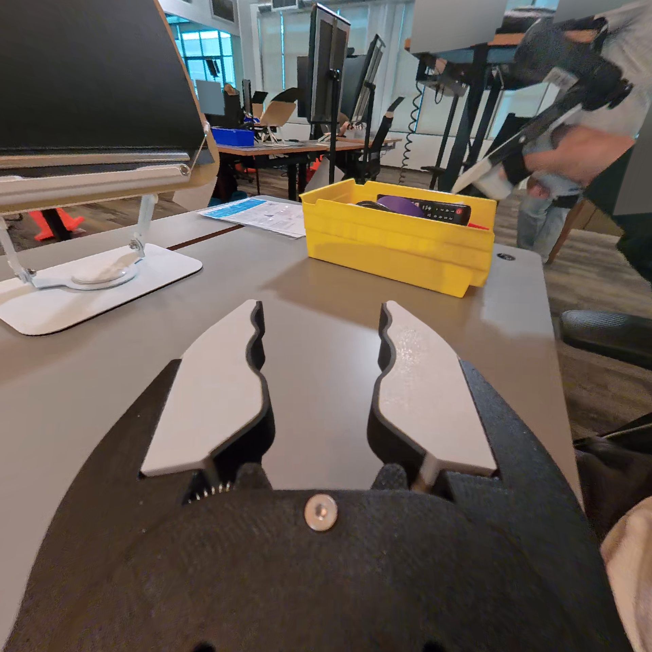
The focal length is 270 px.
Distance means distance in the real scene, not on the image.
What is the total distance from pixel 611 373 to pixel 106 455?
198.6cm

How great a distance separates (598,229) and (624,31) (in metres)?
2.914

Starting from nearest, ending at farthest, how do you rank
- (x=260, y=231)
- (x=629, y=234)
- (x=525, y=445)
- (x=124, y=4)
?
(x=525, y=445), (x=124, y=4), (x=629, y=234), (x=260, y=231)

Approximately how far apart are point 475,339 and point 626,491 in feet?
0.607

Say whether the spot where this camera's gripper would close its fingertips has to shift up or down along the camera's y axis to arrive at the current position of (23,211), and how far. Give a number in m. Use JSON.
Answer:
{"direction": "up", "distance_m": 0.092}

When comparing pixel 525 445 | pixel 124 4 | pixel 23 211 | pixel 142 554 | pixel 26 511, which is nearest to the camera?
pixel 142 554

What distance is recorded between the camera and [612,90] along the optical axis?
0.298 metres

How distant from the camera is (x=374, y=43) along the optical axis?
3.875 ft

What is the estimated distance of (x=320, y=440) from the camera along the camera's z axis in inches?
8.38

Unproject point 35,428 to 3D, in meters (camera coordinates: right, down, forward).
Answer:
(-0.219, 0.077, 0.206)

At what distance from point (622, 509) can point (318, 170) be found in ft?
11.630

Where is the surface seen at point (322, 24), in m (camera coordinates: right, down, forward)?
(-0.013, -1.043, 0.946)

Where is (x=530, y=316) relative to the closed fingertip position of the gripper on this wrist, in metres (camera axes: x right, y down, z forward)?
(0.284, -0.004, 0.233)

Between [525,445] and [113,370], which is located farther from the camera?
[113,370]

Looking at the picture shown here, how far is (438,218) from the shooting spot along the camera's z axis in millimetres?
478

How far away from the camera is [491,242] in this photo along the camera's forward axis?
34.0cm

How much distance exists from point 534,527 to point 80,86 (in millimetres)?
430

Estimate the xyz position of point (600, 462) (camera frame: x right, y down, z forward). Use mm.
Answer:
(287, 143, 286)

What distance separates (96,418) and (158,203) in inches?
151.55

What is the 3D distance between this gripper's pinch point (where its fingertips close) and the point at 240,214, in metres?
0.619

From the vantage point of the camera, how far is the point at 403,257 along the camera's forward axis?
40.5 centimetres

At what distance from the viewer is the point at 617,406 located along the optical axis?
1.200 metres

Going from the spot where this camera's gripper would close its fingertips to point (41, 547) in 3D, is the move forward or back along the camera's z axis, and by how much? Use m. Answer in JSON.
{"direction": "back", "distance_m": 0.095}

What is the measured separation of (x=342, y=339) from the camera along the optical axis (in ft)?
1.028

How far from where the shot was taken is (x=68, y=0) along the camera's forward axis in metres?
0.251

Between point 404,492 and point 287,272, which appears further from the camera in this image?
point 287,272

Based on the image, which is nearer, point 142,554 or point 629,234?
point 142,554
